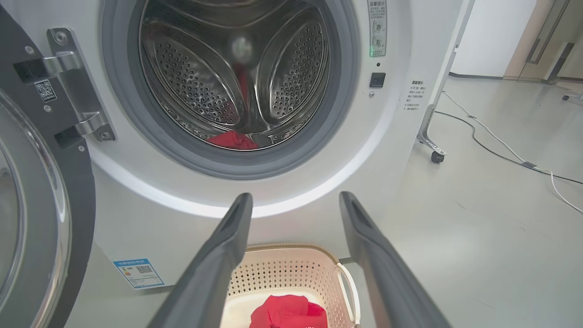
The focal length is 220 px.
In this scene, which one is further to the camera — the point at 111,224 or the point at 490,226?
the point at 490,226

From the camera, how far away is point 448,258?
577 millimetres

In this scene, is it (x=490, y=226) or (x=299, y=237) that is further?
(x=490, y=226)

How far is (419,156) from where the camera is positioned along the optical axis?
3.360 feet

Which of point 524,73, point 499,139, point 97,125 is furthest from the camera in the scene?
point 524,73

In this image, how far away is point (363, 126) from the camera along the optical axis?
347 mm

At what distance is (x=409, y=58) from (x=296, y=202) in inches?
10.91

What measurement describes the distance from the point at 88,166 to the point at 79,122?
5.0 cm

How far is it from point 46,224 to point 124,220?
0.189 m

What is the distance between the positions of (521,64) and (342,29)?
3642 millimetres

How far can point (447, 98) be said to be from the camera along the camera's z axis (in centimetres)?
181.3

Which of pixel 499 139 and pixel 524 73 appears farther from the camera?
pixel 524 73

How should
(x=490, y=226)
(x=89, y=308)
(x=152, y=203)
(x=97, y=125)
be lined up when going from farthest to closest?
(x=490, y=226) → (x=89, y=308) → (x=152, y=203) → (x=97, y=125)

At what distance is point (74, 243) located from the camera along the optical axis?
228 mm

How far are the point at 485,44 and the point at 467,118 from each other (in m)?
1.650

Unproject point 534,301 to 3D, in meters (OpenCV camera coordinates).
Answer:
(0.565, 0.330, 0.479)

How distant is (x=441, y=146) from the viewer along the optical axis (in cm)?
110.7

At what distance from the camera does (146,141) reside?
0.982ft

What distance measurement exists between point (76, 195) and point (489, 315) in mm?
757

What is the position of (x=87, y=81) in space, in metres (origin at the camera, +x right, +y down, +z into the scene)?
(-0.235, -0.091, 0.242)

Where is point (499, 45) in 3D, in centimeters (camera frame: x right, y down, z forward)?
(232.9, -129.2, 235.9)

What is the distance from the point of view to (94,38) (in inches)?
8.93

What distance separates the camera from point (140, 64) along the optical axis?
268 millimetres
